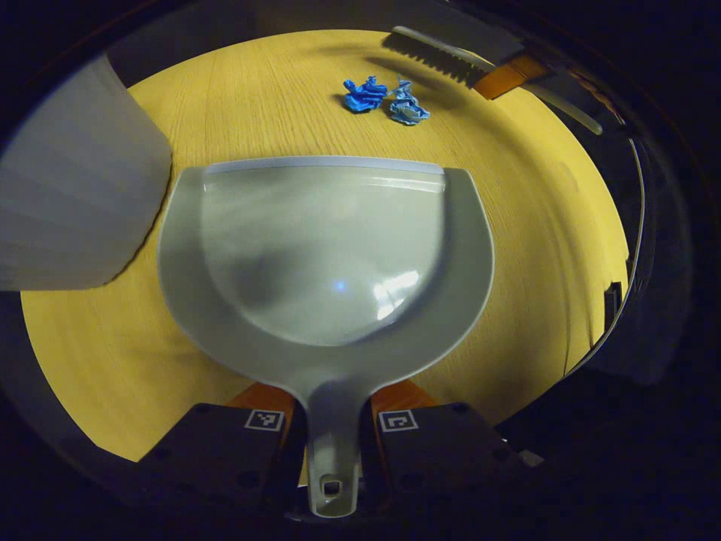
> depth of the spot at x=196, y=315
In this image, the depth of the spot at x=196, y=315 is roughly 10.9 centimetres.
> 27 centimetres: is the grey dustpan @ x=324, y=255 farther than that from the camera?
Nope
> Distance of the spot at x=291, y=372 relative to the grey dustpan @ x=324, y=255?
The spot at x=291, y=372 lies at a distance from the grey dustpan @ x=324, y=255 of about 8.4 centimetres.
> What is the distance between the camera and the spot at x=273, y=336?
The distance between the lens and the spot at x=273, y=336 is 13.7 centimetres.
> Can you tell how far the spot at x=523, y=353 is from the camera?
The spot at x=523, y=353 has a depth from the camera of 19.9 centimetres.
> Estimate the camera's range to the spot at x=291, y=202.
The depth of the spot at x=291, y=202 is 14.9 centimetres.
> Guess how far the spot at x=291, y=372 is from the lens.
The spot at x=291, y=372 is at a depth of 10.9 centimetres.
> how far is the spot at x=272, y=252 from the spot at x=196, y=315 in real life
A straight line from the spot at x=196, y=315 to the spot at x=272, y=252 would be 6.6 centimetres long.
